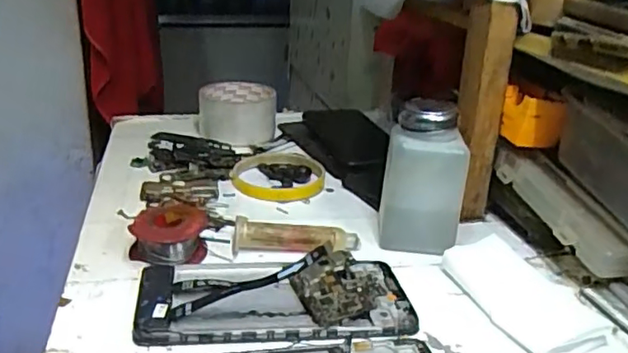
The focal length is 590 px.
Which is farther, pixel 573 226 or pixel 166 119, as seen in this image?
pixel 166 119

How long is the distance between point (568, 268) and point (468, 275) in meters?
0.074

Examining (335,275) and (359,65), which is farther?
(359,65)

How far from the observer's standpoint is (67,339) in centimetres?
30.5

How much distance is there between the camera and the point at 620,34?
337 mm

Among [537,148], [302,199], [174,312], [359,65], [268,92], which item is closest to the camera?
[174,312]

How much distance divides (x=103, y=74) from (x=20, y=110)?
0.646 ft

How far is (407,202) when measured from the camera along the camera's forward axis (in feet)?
1.355

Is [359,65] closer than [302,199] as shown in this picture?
No

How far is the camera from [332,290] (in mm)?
348

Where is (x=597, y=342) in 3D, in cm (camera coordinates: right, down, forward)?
(15.5, 9.1, 33.2)

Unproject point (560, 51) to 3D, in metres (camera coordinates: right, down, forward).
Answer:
(0.155, -0.079, 0.381)

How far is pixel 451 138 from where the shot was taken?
400 mm

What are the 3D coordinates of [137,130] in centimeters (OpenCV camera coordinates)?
(-19.9, -5.2, 64.8)

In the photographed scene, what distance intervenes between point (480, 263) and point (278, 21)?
171.5 cm

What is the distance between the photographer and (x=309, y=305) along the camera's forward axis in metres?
0.339

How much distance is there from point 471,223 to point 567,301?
0.367 ft

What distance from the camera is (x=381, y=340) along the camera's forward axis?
0.320 metres

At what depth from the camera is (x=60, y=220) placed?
1311 millimetres

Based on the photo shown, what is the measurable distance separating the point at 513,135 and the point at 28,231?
3.884ft

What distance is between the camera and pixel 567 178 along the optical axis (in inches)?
16.53

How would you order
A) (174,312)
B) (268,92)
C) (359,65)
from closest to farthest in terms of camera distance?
1. (174,312)
2. (268,92)
3. (359,65)

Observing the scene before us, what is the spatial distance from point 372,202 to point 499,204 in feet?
0.340
